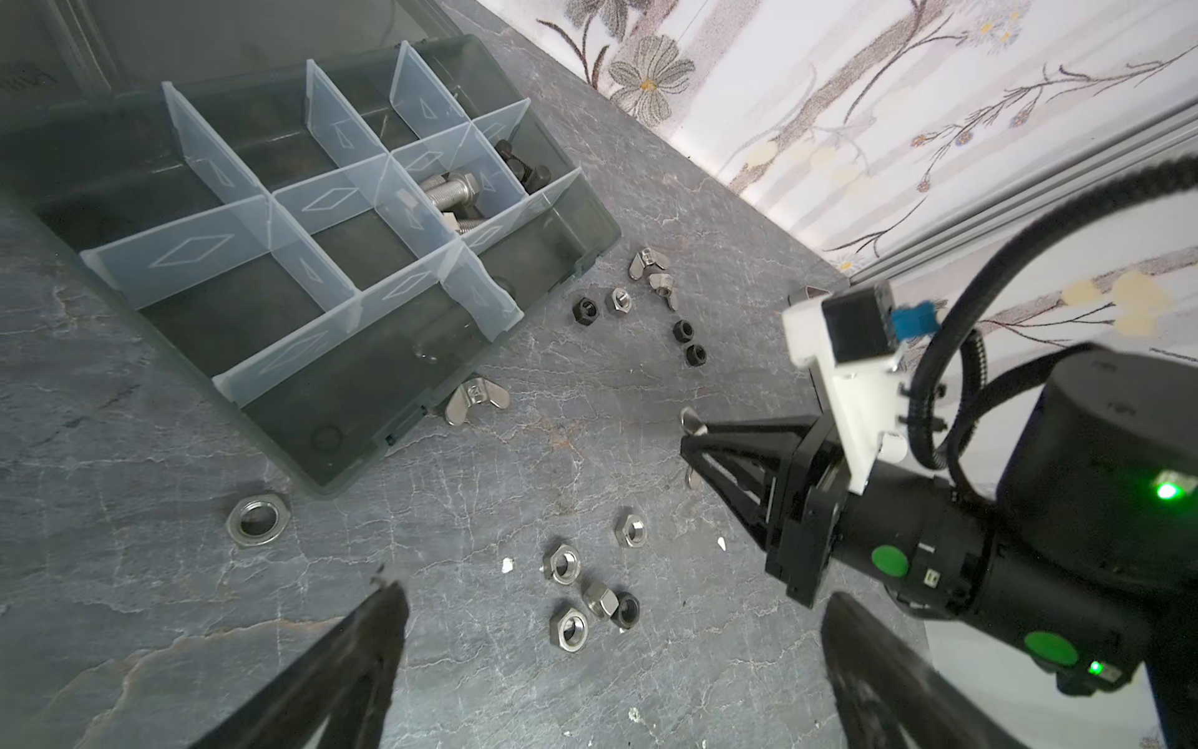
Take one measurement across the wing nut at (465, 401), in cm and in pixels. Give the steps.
Real span ≈ 4.8 cm
Endpoints: (443, 410), (503, 387)
Span in pixels = √((503 - 443)² + (410 - 387)²) = 64 px
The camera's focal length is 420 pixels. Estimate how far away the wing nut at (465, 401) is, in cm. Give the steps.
Distance = focal length × real span / span in pixels = 420 × 4.8 / 64 = 31.5 cm
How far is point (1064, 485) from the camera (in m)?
0.149
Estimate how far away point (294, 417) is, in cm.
23.8
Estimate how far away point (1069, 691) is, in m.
0.169
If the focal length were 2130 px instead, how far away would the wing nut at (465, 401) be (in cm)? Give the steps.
Distance = focal length × real span / span in pixels = 2130 × 4.8 / 64 = 159.8 cm
